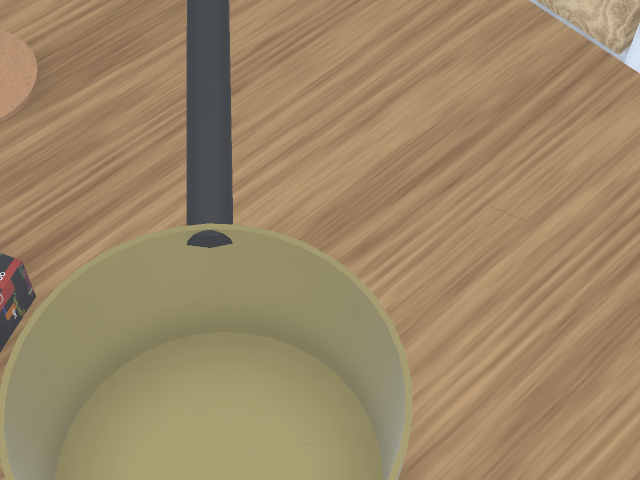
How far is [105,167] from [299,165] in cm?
11.5

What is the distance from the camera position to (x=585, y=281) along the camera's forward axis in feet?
1.864

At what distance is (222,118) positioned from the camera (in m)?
0.494

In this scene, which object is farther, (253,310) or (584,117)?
(584,117)

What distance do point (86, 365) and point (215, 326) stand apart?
0.235 ft

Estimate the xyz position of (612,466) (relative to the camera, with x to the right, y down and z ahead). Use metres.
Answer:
(0.145, 0.112, 0.507)

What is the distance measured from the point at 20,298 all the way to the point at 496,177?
280 millimetres

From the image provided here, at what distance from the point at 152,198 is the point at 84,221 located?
1.61 inches

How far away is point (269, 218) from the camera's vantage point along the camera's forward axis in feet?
1.928

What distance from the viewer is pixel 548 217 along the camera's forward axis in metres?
0.592

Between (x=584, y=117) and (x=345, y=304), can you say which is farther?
(x=584, y=117)

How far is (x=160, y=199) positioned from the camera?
0.594 metres

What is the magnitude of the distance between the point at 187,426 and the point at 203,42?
191 millimetres

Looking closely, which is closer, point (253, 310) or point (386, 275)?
point (253, 310)

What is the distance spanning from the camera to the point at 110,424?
0.509 m

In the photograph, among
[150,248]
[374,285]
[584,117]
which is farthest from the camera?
[584,117]

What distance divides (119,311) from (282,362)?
91 mm

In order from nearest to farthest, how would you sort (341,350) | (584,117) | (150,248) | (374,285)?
1. (150,248)
2. (341,350)
3. (374,285)
4. (584,117)

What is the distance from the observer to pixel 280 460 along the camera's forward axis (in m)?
0.500

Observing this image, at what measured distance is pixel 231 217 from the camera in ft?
1.572

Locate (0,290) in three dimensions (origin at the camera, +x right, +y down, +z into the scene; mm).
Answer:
(-161, 25, 514)

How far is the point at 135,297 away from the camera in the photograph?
0.492 meters

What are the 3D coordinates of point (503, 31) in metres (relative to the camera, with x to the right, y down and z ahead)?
(0.122, -0.138, 0.678)
